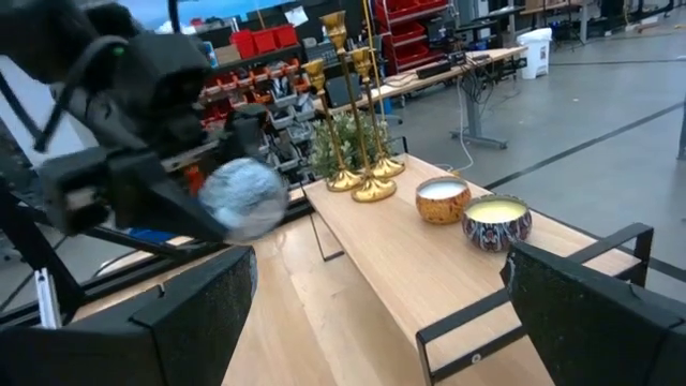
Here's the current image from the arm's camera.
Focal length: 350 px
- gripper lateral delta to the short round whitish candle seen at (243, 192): 0.077 m left.
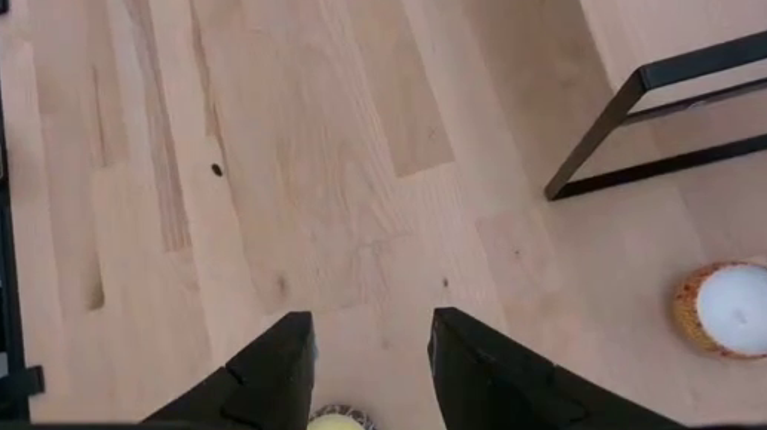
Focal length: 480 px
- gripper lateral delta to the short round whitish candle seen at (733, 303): 0.241 m right.
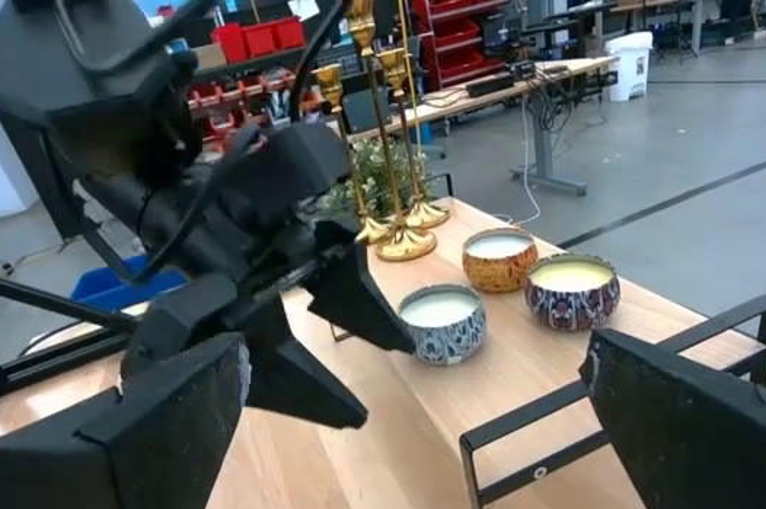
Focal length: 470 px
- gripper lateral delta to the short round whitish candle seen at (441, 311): 0.042 m right.
